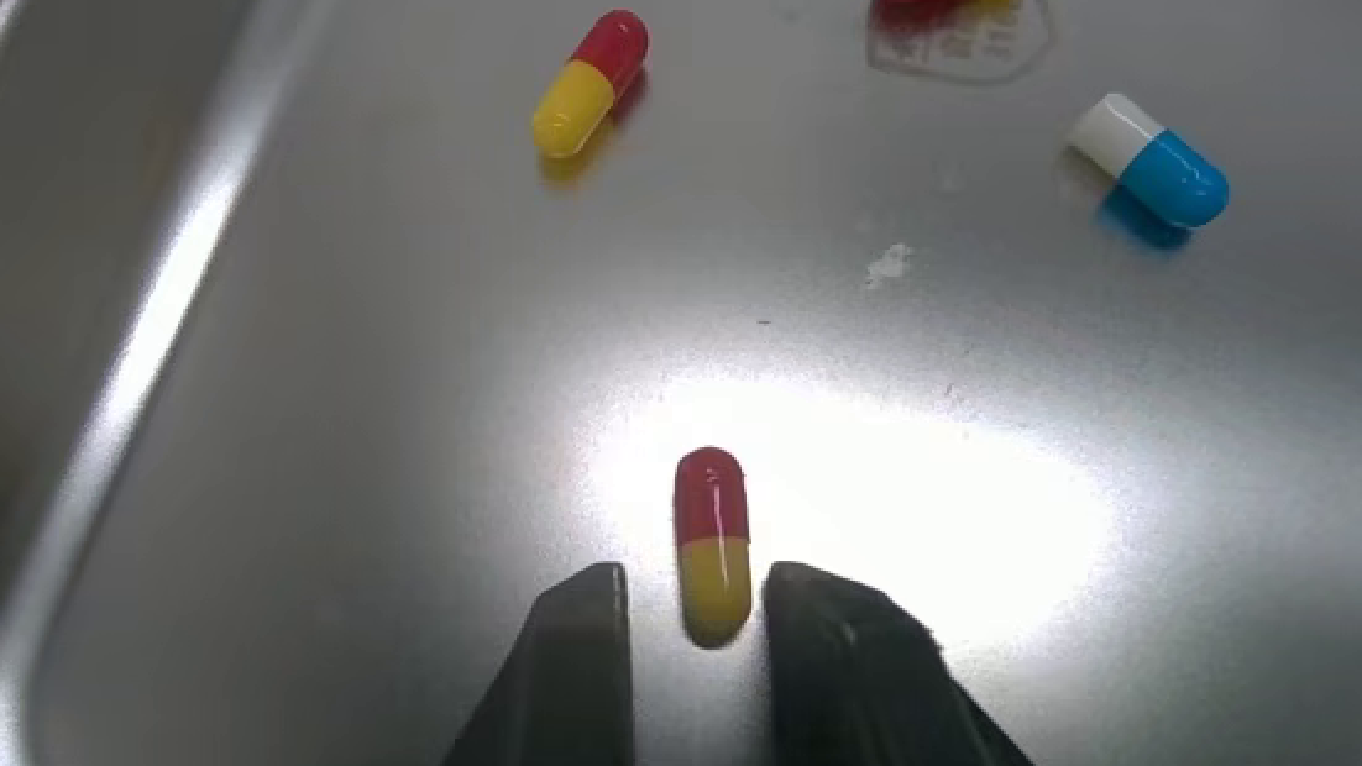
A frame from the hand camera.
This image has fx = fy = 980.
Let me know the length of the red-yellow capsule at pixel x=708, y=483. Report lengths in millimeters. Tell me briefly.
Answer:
Somewhere around 21 millimeters.
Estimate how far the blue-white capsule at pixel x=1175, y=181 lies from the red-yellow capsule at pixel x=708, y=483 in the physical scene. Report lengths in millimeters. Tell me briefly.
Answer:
approx 62 millimeters
